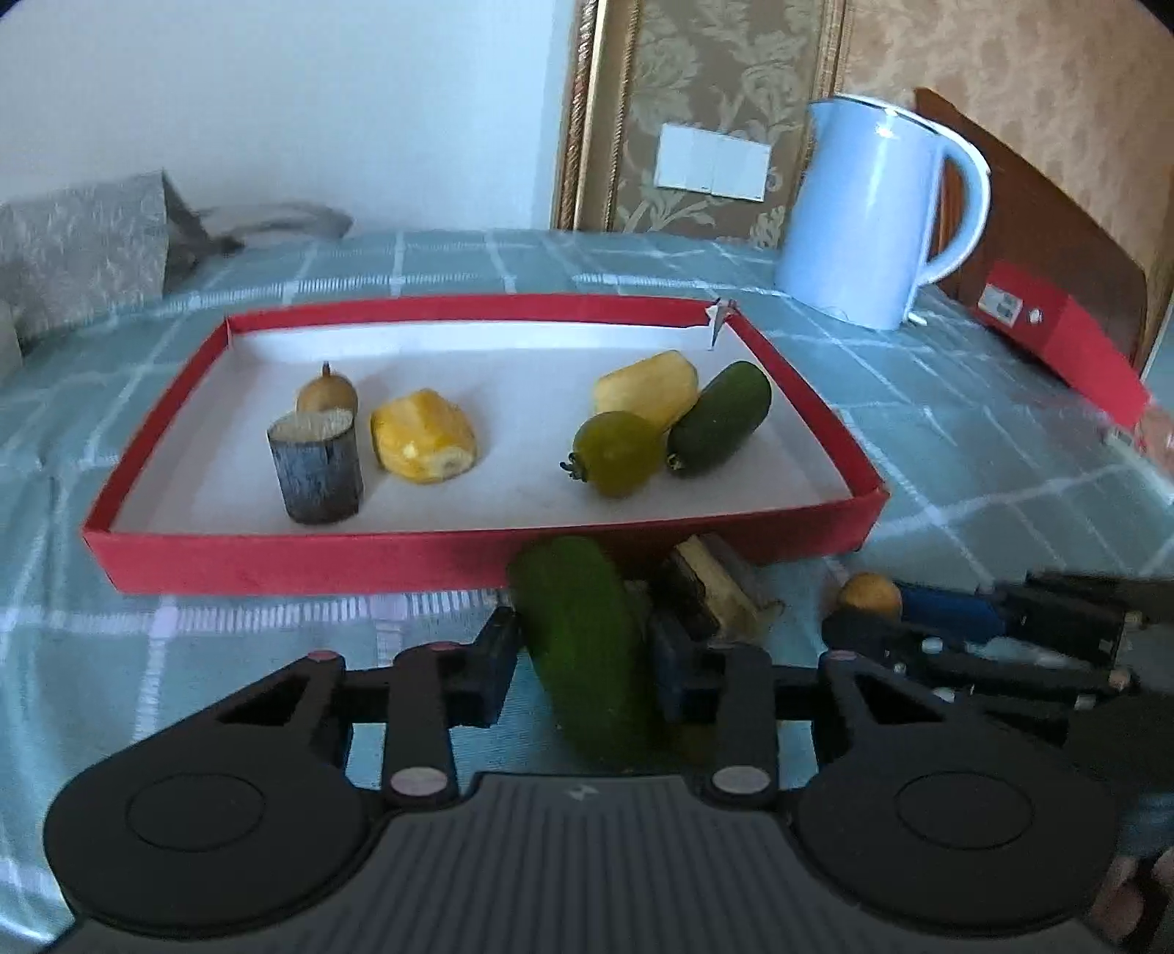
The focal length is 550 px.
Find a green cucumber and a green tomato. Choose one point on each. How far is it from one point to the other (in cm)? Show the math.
Green cucumber: at (731, 405), depth: about 25.0 cm
Green tomato: at (617, 452), depth: about 21.7 cm
Gap across the image: about 6.1 cm
Depth gap = 25.0 - 21.7 = 3.3 cm
Distance = sqrt(gap across the image^2 + depth gap^2) = sqrt(6.1^2 + 3.3^2) = 6.9 cm
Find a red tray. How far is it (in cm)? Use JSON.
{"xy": [434, 558], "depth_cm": 16.7}
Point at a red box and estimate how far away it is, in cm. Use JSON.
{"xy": [1021, 306], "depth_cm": 52.2}
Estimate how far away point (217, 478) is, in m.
0.21
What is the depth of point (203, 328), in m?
0.32
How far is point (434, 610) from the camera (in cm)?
17.9
